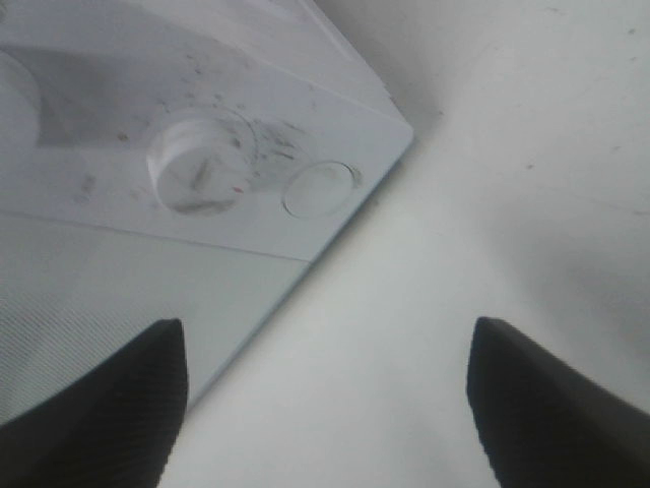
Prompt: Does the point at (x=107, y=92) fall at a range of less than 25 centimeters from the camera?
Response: Yes.

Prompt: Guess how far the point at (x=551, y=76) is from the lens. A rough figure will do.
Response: The point at (x=551, y=76) sits about 21 centimeters away.

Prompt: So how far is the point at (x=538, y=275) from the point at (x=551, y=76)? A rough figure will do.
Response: approx 8 centimeters

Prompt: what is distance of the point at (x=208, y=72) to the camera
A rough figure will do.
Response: 18 centimeters or so.

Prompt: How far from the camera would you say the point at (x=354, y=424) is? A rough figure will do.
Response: Somewhere near 25 centimeters.

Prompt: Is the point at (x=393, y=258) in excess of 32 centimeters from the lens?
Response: No.

